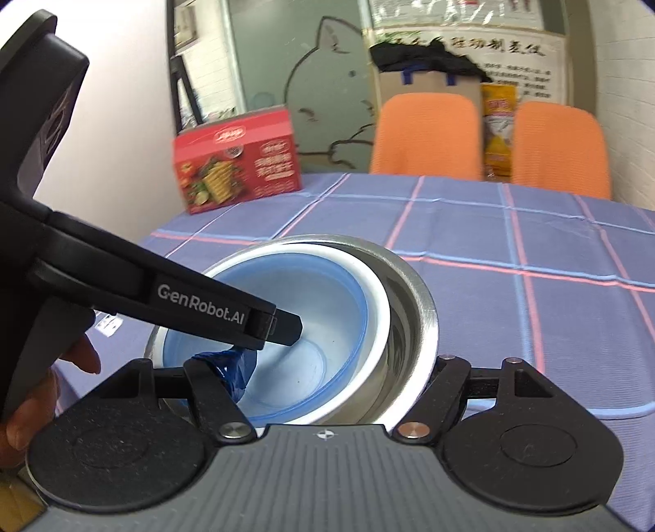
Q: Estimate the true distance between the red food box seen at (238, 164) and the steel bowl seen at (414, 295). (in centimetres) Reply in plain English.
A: From the red food box seen at (238, 164) to the steel bowl seen at (414, 295) it is 49.2 cm.
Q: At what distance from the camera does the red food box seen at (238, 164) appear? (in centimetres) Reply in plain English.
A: Measured from the camera, the red food box seen at (238, 164) is 52.6 cm away.
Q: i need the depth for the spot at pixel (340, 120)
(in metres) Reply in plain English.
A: The depth of the spot at pixel (340, 120) is 1.518 m.
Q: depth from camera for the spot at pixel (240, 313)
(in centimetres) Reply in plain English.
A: The spot at pixel (240, 313) is at a depth of 10.8 cm.
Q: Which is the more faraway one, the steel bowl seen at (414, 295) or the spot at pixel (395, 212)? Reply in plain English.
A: Measured from the camera, the farther of the steel bowl seen at (414, 295) and the spot at pixel (395, 212) is the spot at pixel (395, 212).
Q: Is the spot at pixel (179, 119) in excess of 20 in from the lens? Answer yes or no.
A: yes
